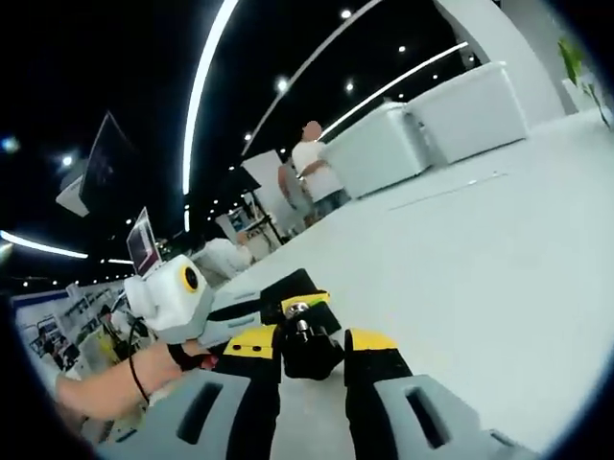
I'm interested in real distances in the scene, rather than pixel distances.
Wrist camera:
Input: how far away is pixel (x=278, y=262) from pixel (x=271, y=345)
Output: Around 47.5 centimetres.
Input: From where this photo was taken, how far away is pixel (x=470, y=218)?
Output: It's 20.0 centimetres away.
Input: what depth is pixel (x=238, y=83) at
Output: Its depth is about 228.2 centimetres.
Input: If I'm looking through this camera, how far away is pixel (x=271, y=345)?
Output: Around 8.3 centimetres.
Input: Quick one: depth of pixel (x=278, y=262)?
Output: Around 55.0 centimetres.
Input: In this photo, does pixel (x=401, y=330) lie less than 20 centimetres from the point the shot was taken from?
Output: yes
